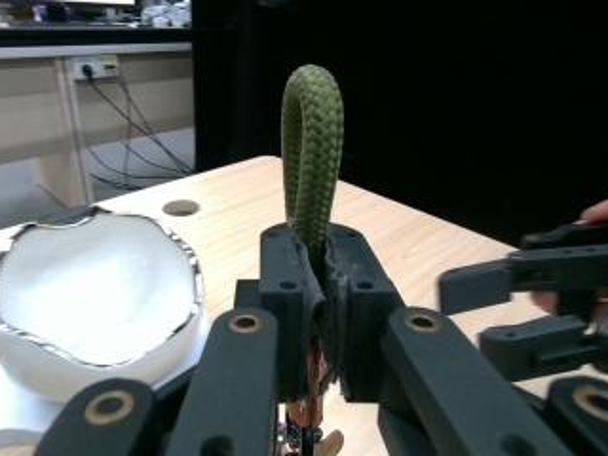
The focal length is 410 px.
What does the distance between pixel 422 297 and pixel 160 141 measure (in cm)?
158.0

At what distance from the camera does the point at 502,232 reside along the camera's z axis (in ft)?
3.265

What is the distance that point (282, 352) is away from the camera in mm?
79

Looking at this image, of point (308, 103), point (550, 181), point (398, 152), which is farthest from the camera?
point (398, 152)

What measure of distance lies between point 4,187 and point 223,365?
7.504ft

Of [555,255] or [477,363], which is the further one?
[555,255]

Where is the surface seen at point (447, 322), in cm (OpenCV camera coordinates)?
(2.5, 1.6, 7.3)

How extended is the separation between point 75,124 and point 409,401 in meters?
1.651

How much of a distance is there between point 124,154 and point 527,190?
147.1cm

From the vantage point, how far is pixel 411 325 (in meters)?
0.071

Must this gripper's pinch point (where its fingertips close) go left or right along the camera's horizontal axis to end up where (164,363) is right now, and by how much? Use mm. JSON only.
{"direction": "left", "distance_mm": 87}

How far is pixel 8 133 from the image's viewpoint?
4.224 ft

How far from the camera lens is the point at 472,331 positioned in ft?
1.277

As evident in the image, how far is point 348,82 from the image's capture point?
3.757 feet

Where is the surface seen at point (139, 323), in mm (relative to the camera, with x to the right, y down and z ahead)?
(-128, 75, 311)

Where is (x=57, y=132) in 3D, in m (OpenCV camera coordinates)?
(-0.884, -0.345, 1.407)

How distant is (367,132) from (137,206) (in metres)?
0.767

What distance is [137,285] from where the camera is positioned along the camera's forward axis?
12.41 inches

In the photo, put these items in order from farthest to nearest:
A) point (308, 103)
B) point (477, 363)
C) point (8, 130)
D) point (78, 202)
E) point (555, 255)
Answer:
point (78, 202)
point (8, 130)
point (555, 255)
point (308, 103)
point (477, 363)

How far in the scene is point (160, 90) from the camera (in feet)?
5.372

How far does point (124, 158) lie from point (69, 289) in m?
1.563

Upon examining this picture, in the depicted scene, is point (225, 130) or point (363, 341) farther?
point (225, 130)

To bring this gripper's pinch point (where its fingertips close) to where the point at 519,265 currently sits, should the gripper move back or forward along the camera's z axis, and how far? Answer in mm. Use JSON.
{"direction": "forward", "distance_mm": 107}

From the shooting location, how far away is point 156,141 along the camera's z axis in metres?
1.700

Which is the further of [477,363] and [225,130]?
[225,130]

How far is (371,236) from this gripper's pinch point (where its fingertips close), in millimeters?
402

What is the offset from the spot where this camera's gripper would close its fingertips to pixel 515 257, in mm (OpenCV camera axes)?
(108, 9, 109)
